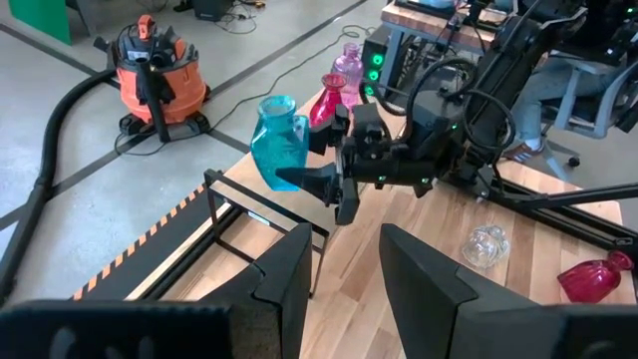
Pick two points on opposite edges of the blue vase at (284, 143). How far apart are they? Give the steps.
Physical span ~ 6.9 cm
Edges: (253, 137), (308, 149)
Span in pixels = sqrt((308 - 253)**2 + (149 - 137)**2) = 56 px
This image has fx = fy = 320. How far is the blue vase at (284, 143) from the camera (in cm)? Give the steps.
Distance from the camera = focal length * physical span / span in pixels = 320 * 6.9 / 56 = 39.4 cm
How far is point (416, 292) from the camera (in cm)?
7.7
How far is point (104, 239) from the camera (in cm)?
148.6
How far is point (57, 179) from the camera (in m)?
1.688
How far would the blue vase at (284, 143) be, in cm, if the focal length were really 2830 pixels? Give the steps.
Distance from the camera = focal length * physical span / span in pixels = 2830 * 6.9 / 56 = 348.7 cm
